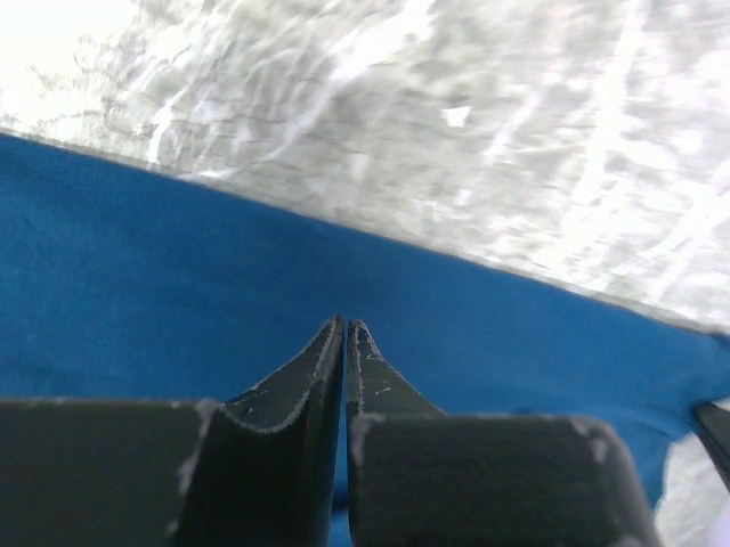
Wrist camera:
1. What's the z-distance of the point at (305,46) from the camera? Reply in plain English.
The point at (305,46) lies at roughly 0.15 m from the camera.
2. Depth estimate for the point at (608,399), please. Reply in plain English.
The distance from the camera to the point at (608,399) is 0.30 m.
3. Which of the two, the point at (253,253) or the point at (618,274), is further from the camera? Reply in plain English.
Out of the point at (253,253) and the point at (618,274), the one further from the camera is the point at (618,274).
4. Guess how far the point at (376,393) is from the lens. Reply in plain English.
In this image, the depth of the point at (376,393) is roughly 0.09 m.
